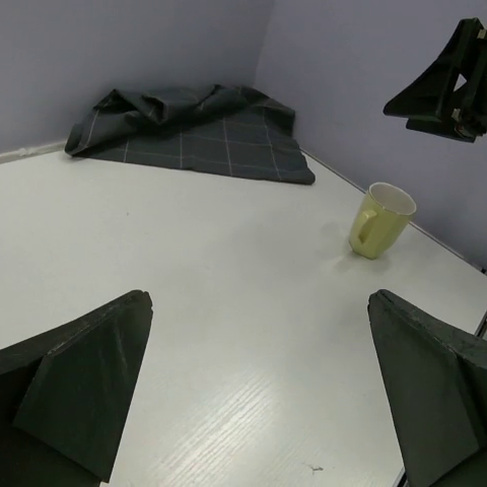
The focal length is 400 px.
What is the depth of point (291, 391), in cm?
46.7
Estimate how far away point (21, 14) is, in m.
0.539
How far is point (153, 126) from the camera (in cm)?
76.7
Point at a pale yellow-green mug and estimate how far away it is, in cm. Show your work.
Position in the image: (388, 208)
Edge pixels: (364, 256), (398, 188)
Apparent size = √((398 − 364)² + (256 − 188)²) = 76 px
Real size ≈ 12.6 cm
Distance from the camera = focal length × real size / apparent size = 400 × 12.6 / 76 = 66.3 cm
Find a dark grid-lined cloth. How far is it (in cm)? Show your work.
Position in the image: (216, 129)
Edge pixels: (88, 114), (292, 138)
Apparent size = √((292 − 88)² + (138 − 114)²) = 205 px
Real size ≈ 44.4 cm
Distance from the camera = focal length × real size / apparent size = 400 × 44.4 / 205 = 86.6 cm
